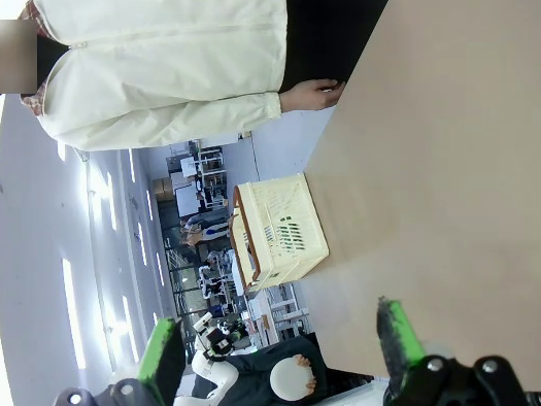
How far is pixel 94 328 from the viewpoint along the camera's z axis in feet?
11.272

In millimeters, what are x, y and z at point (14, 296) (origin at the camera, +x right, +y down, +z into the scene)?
(-1837, 644, 2145)

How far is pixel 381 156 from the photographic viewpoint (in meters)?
0.640

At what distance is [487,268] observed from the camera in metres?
0.425

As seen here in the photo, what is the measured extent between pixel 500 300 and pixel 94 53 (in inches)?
30.19

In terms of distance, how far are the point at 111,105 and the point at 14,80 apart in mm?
223

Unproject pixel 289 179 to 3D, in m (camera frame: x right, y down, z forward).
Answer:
(0.052, -0.066, 1.049)

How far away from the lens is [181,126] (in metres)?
0.754

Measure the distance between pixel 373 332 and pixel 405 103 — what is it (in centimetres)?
53.3

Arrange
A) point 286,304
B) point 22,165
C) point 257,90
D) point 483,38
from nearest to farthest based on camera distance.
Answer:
point 483,38 < point 257,90 < point 22,165 < point 286,304

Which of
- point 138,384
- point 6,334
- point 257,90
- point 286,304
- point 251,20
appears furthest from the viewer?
point 286,304

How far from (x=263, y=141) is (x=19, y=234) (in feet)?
9.147

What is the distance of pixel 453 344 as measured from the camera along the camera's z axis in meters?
0.514

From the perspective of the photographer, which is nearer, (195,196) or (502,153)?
(502,153)

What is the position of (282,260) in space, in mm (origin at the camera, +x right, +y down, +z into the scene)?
(32, 149, 955)

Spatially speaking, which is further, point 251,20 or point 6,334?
point 6,334

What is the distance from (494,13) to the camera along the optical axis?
1.068ft

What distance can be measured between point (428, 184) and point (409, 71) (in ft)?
0.578

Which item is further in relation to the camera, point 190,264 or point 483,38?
point 190,264

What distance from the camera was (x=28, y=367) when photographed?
198.4 cm

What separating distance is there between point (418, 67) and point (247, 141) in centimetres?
455.6

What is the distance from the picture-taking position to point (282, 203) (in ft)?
3.334

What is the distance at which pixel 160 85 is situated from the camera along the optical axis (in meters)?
0.661
